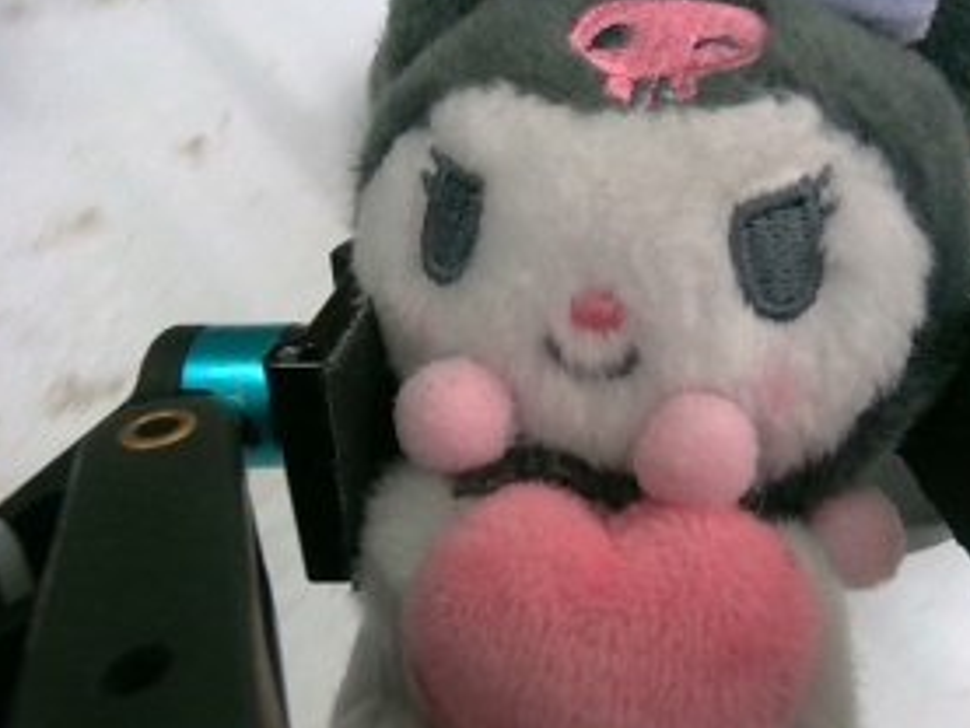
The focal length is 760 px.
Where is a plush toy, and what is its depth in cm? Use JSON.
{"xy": [705, 99], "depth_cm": 7.4}
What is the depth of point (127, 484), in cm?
6.2
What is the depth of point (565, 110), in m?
0.075
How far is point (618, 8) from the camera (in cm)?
8.0
